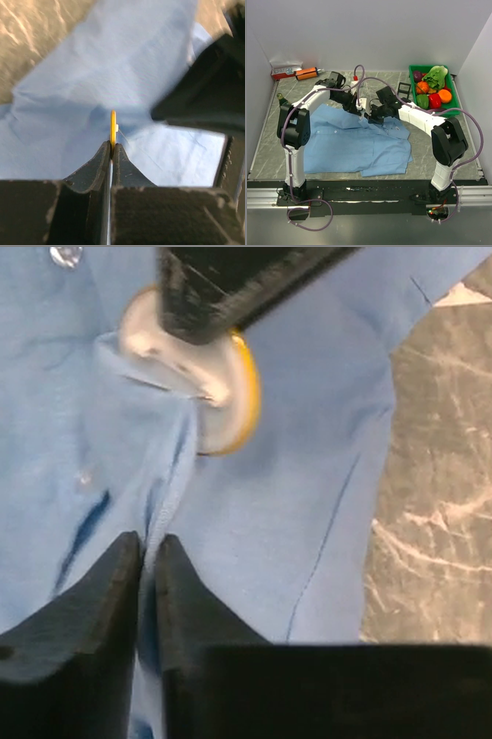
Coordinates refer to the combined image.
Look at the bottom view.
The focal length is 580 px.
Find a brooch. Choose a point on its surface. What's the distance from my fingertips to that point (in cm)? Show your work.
Where the fingertips would meet: at (145, 546), depth ~ 14.9 cm
Brooch: at (243, 409), depth ~ 13.0 cm
Ahead = object depth - fingertip depth = 13.0 - 14.9 = -1.9 cm
Right of the fingertips ~ 2.3 cm
Down from the fingertips ~ -3.3 cm
Distance = sqrt(ahead**2 + right**2 + down**2) = sqrt((-1.9)**2 + 2.3**2 + (-3.3)**2) = 4.4 cm
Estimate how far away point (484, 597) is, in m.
0.265
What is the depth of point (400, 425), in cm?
24.9
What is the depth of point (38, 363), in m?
0.221
